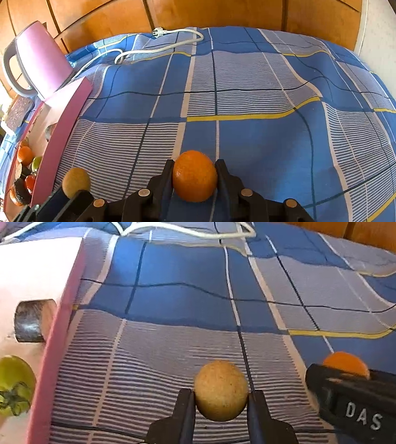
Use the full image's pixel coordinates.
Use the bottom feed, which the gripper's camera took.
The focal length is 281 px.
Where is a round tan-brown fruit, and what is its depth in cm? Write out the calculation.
Location: (221, 390)
Edge pixels: (218, 359), (224, 421)
Apparent size = sqrt((224 - 218)^2 + (421 - 359)^2) = 62 px
Real size ≈ 2.7 cm
Distance from the camera = focal length * real size / apparent size = 281 * 2.7 / 62 = 12.2 cm
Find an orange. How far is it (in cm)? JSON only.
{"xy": [346, 362], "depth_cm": 16.9}
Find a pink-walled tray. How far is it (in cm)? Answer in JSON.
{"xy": [58, 334], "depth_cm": 15.3}
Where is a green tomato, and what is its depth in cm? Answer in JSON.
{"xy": [9, 386], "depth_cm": 10.7}
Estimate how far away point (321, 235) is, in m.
0.485
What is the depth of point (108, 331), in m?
0.198
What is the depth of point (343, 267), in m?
0.386
